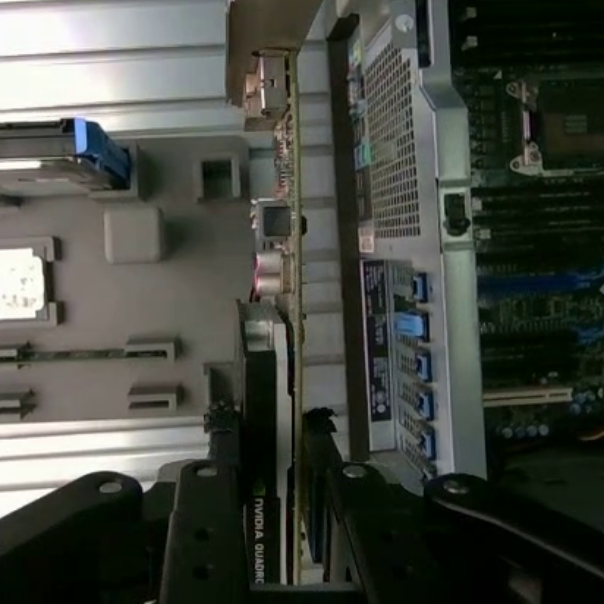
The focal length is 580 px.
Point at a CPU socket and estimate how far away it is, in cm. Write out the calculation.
Position in the image: (576, 113)
Opposite edges: (569, 74), (575, 173)
Span in pixels = sqrt((575 - 569)^2 + (173 - 74)^2) = 99 px
Actual span ≈ 7.3 cm
Depth = focal length * actual span / span in pixels = 580 * 7.3 / 99 = 42.8 cm
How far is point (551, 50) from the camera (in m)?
0.417
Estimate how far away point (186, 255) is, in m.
0.429
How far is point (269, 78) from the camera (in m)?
0.142
